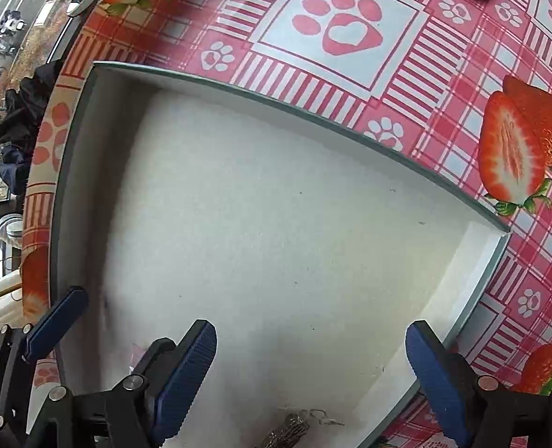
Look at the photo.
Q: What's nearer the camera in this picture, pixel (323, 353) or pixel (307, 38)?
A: Pixel (307, 38).
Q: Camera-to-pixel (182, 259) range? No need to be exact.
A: 14 cm.
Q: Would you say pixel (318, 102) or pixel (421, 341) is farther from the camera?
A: Pixel (318, 102).
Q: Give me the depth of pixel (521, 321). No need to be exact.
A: 11 cm.
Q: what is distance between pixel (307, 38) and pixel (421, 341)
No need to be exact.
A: 13 cm.
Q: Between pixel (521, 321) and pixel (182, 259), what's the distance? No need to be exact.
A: 18 cm.
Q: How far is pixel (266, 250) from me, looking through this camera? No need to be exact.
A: 13 cm.
